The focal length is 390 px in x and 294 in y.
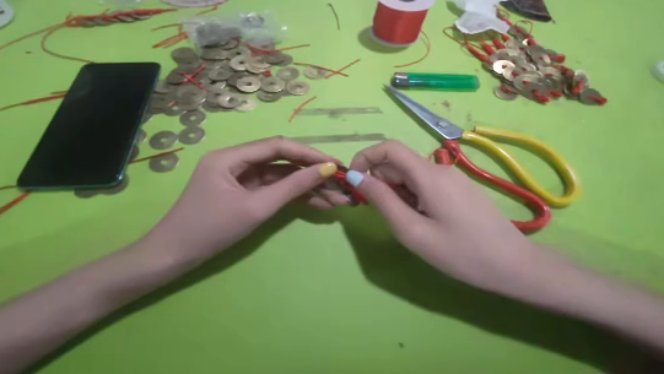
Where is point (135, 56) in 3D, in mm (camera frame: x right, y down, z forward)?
(-204, -174, 367)

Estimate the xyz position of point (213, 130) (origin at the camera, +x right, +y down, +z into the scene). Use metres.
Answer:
(-0.106, -0.066, 0.344)

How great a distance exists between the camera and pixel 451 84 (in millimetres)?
367

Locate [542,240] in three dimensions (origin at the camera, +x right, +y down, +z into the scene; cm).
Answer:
(15.6, 4.7, 31.8)

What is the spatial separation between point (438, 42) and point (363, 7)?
11.3cm

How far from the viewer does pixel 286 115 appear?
0.350 meters

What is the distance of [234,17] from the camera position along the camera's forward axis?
1.287 ft

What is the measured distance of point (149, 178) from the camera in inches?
12.69

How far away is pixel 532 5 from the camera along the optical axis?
1.400ft

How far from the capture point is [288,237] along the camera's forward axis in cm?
31.4

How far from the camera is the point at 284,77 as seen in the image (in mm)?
366

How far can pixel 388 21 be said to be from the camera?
37.3 centimetres

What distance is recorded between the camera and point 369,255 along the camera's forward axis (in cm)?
30.4
